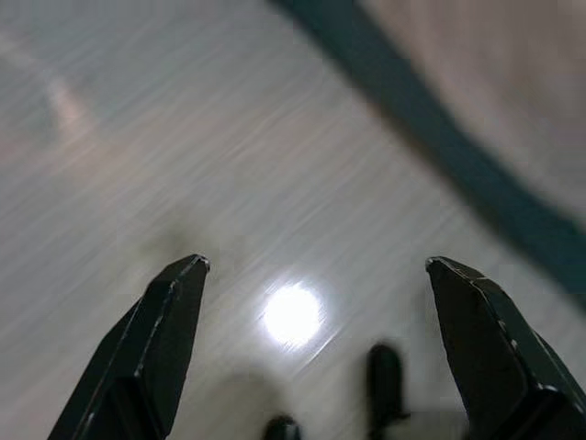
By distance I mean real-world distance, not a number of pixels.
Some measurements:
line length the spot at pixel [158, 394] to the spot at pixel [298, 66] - 842 mm
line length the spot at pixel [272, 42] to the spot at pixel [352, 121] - 259 mm
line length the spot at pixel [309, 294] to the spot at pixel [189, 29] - 650 mm
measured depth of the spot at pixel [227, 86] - 812 mm
